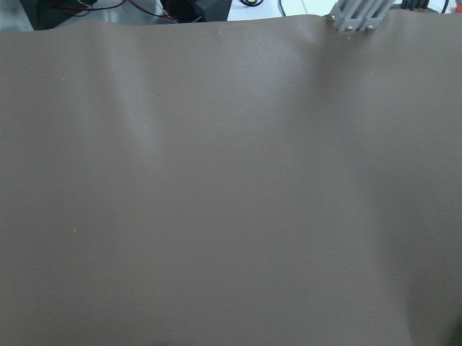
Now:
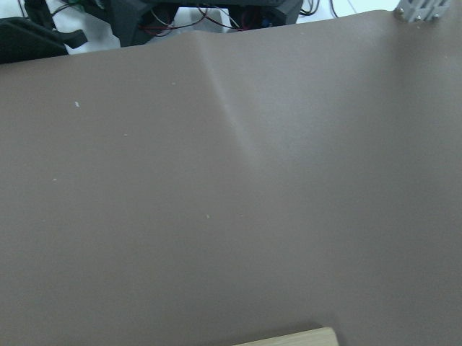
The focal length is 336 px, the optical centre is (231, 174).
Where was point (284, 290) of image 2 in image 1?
[89, 317]
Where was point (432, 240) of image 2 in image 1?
[266, 266]
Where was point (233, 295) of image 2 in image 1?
[31, 322]
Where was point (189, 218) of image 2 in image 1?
out of view
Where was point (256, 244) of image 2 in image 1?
[69, 265]
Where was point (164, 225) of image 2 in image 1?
out of view
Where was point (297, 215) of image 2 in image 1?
[123, 234]
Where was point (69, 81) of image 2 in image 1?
out of view
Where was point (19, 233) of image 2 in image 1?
out of view
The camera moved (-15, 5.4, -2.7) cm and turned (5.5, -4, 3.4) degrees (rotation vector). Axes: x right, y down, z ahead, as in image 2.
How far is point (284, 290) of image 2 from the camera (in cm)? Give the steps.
Match in image 1: (89, 317)
Lens distortion: small
Without the rotation = (89, 317) rotated by (-5.5, 4, -3.4) degrees = (120, 360)
Disparity in x = 120 - 284 = -164 px
Pixels from centre = 120 - 231 = -111 px
Depth = (focal length * move right - pixels from centre * move ahead) / disparity = (336 * (-15) - (-111) * (-2.7)) / (-164) = (-5040 - 299.7) / (-164) = -5339.7 / (-164) = 32.6 cm
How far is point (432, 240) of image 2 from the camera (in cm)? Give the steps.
Match in image 1: (266, 266)
Lens distortion: small
Without the rotation = (266, 266) rotated by (-5.5, 4, -3.4) degrees = (298, 300)
Disparity in x = 298 - 432 = -134 px
Pixels from centre = 298 - 231 = 67 px
Depth = (focal length * move right - pixels from centre * move ahead) / disparity = (336 * (-15) - 67 * (-2.7)) / (-134) = (-5040 - (-180.9)) / (-134) = -4859.1 / (-134) = 36.3 cm
